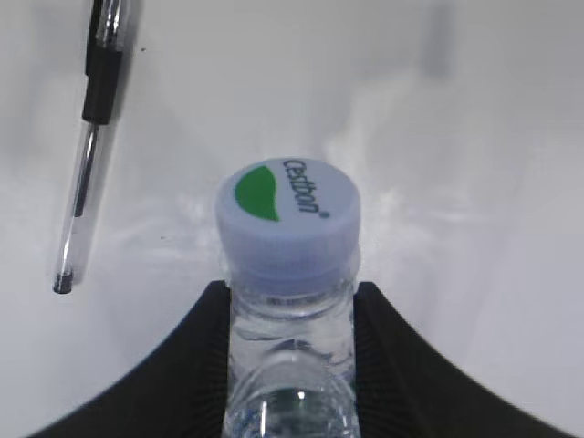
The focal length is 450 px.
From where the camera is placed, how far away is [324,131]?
0.627 ft

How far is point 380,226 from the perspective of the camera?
0.205m

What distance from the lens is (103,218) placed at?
0.682 feet

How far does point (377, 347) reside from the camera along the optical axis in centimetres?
8.5

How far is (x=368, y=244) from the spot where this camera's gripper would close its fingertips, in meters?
0.094

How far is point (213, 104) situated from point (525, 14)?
0.128 meters

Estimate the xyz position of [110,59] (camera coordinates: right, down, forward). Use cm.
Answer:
(-7.2, -5.6, 17.8)

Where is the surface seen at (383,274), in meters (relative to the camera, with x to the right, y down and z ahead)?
(0.043, 0.035, 0.213)

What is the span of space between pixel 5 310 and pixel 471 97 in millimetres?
241

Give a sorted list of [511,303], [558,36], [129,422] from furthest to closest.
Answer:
[511,303]
[558,36]
[129,422]

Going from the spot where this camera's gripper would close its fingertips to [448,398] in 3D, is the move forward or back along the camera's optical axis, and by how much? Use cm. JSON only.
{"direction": "back", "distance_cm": 5.3}

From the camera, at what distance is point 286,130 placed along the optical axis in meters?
0.191

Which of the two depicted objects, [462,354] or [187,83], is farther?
[462,354]

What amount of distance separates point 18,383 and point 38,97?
0.155 m

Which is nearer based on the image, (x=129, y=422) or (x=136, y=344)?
(x=129, y=422)

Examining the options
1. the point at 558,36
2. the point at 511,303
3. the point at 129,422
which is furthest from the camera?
the point at 511,303

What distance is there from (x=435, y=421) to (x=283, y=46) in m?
0.152

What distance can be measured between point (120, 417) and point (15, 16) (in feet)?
0.581

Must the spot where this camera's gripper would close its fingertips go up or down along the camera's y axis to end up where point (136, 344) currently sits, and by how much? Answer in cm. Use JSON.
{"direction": "down", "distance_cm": 4.8}

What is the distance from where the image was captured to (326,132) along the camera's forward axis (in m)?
0.191

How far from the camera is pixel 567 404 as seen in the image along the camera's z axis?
23.4 cm

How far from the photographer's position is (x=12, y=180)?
0.203 meters

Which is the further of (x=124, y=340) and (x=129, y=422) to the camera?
(x=124, y=340)

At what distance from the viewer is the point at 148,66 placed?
0.184 m

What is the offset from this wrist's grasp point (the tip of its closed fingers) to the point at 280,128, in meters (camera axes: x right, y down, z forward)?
(-0.004, -0.057, 0.070)

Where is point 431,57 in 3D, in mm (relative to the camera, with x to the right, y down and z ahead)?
(55, -58, 181)

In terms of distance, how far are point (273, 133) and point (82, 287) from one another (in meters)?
0.122
